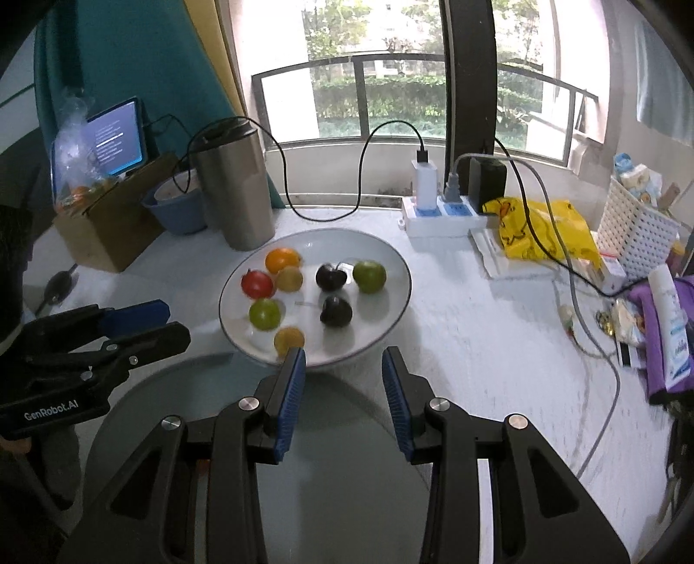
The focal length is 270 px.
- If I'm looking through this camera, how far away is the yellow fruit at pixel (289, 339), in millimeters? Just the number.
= 198
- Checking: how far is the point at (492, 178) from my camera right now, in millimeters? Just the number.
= 267
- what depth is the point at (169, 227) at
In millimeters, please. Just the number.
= 370
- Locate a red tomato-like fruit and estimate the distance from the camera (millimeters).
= (257, 283), 247 mm
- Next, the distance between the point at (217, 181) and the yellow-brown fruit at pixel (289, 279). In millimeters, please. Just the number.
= 151
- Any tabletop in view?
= Yes
